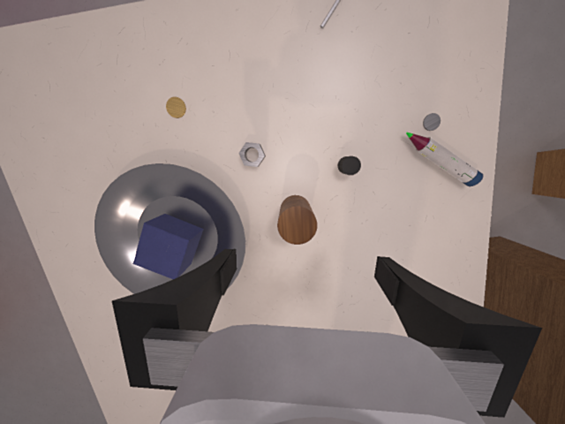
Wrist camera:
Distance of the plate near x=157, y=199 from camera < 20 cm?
No.
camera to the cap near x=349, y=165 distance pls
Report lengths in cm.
23.9
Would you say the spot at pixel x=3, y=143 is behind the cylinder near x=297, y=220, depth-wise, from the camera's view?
Yes.
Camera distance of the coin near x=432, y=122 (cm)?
24.6
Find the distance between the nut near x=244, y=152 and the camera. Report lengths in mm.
250
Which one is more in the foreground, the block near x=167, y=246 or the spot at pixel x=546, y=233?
block near x=167, y=246
